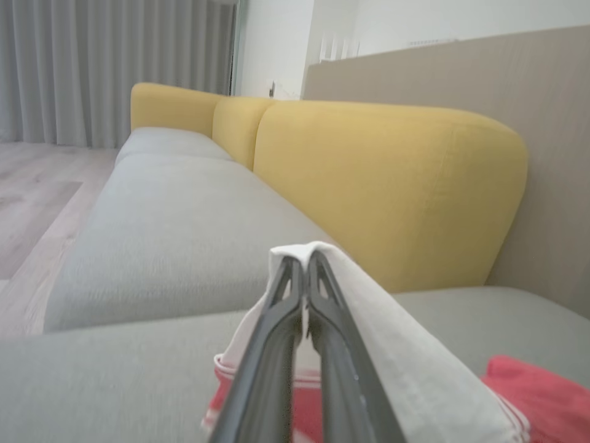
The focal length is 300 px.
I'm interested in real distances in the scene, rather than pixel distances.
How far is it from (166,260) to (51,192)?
5.749 feet

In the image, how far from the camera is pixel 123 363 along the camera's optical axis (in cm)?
27.1

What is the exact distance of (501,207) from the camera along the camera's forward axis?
633 mm

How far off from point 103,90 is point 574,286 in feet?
12.65

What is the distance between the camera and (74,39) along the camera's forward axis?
2.84 meters

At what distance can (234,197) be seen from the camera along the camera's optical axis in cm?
85.3

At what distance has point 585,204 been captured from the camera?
58.4cm

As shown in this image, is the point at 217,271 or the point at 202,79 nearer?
the point at 217,271

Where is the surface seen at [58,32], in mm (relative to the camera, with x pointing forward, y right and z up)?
(2767, -2176, 1740)

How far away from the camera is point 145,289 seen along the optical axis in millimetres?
455

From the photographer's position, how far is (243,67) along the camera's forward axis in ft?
9.90

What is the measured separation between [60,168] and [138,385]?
2.64 m

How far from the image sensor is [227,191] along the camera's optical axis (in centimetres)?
90.5

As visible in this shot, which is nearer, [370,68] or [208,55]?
[370,68]

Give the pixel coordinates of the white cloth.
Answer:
[377,333]

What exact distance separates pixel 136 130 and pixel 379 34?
5.993 feet

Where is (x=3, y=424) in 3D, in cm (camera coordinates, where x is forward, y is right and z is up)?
(20.0, -21.0, -14.5)

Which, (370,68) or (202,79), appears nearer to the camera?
(370,68)
